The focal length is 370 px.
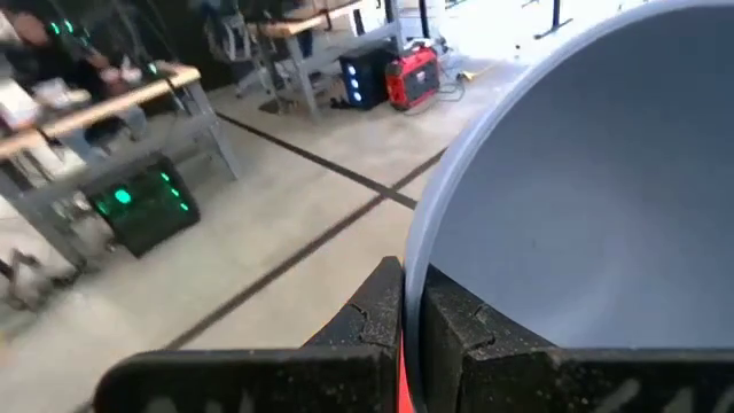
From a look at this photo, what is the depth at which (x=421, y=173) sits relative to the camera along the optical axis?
243.9 cm

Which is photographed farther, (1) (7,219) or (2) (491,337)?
(1) (7,219)

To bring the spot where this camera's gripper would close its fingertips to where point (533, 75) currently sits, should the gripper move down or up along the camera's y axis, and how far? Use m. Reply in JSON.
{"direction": "up", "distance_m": 0.051}

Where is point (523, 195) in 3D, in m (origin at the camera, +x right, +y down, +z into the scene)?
(0.053, -0.005, 0.127)

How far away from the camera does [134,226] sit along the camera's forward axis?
2296 mm

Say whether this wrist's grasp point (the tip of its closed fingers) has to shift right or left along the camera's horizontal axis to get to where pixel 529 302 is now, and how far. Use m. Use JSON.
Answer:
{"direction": "right", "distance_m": 0.048}

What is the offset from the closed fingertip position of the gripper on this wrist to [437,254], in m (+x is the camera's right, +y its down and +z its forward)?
(0.010, -0.006, 0.003)

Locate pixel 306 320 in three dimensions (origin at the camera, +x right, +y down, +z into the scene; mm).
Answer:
(-281, 491, 1646)

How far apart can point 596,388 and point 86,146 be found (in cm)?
290.0

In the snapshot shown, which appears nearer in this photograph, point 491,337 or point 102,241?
point 491,337

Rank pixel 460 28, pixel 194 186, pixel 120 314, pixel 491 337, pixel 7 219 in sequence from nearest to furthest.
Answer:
pixel 491 337
pixel 120 314
pixel 7 219
pixel 194 186
pixel 460 28

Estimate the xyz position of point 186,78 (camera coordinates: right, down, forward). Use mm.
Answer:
(-1164, -832, 2334)

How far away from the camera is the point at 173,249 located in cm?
233.7

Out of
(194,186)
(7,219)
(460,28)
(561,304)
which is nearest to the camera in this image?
(561,304)

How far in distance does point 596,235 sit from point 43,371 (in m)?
2.36

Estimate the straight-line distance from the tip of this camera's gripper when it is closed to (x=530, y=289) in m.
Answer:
0.06

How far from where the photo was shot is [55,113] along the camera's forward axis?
1930 millimetres

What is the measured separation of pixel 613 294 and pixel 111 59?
305.8 centimetres

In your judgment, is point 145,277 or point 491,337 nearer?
point 491,337

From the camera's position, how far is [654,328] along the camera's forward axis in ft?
0.45

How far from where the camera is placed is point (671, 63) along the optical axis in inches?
4.29

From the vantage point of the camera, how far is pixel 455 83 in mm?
3473

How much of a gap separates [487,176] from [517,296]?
48 millimetres

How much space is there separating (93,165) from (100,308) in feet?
2.82

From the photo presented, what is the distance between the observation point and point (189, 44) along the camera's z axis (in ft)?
11.77

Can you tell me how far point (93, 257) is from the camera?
7.672ft

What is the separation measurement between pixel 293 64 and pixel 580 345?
381.3 cm
